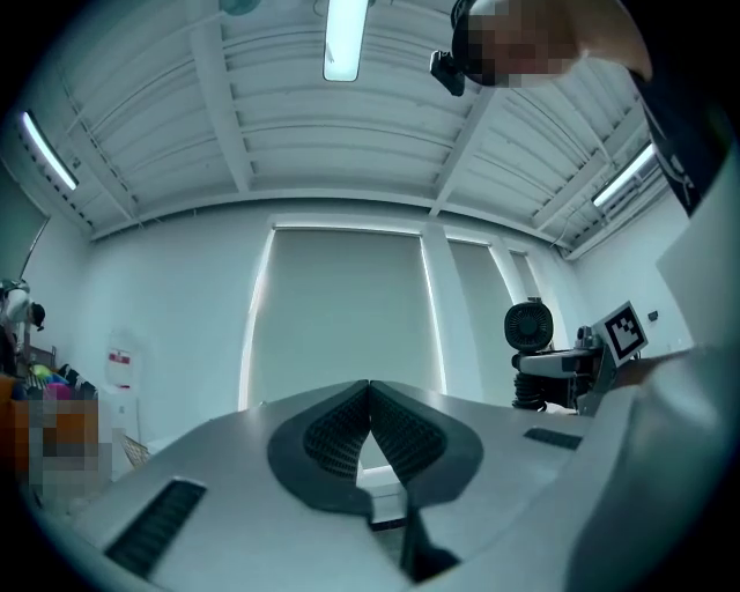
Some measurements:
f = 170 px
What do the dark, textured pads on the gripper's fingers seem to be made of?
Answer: They seem to be made of rubber or a similar soft plastic.
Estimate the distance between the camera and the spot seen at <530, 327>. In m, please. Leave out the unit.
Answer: 0.19
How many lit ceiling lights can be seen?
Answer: Three lights
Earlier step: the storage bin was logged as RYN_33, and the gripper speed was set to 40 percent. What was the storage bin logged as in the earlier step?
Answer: The storage bin was logged as RYN_33.
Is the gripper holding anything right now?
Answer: No, there is nothing to be seen between its fingers.
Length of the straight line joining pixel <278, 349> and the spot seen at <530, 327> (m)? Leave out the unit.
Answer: 1.49
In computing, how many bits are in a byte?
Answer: Eight bits
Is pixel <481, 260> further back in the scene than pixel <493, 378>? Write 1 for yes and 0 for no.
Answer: 1
